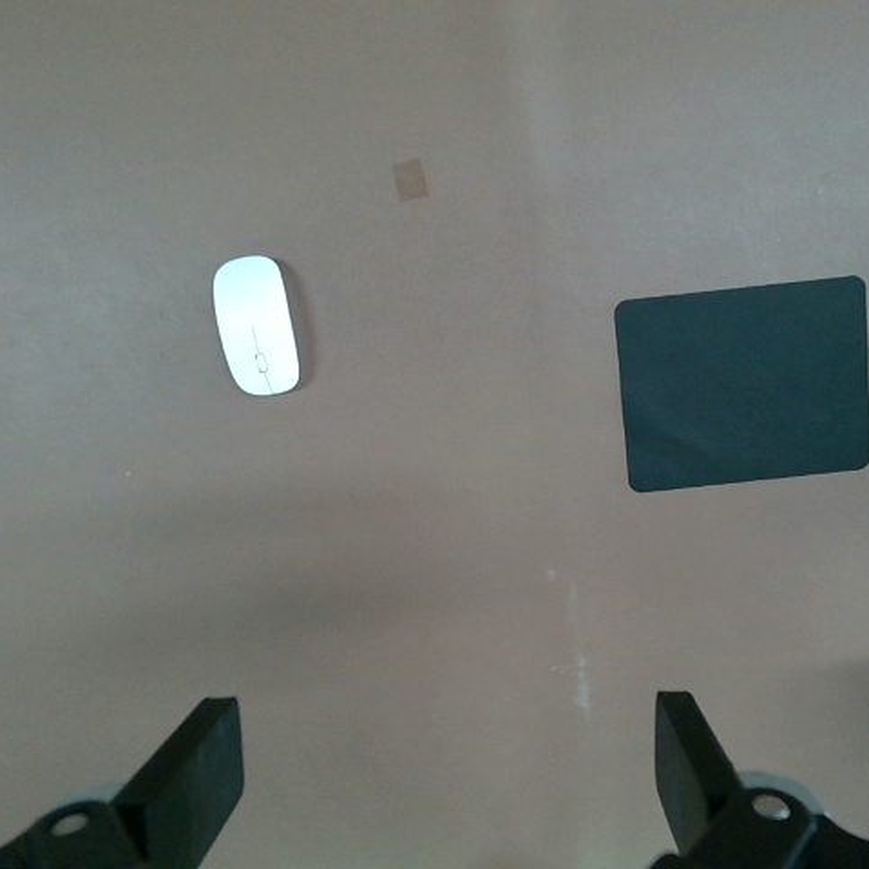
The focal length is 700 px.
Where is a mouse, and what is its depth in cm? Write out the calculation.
Location: (250, 303)
Edge pixels: (241, 258), (269, 393)
Apparent span = √((269 - 241)² + (393 - 258)²) = 138 px
Actual span ≈ 11.1 cm
Depth = focal length · actual span / apparent span = 700 · 11.1 / 138 = 56.3 cm
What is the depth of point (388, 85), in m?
0.55
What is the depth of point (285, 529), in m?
0.61
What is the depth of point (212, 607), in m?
0.62
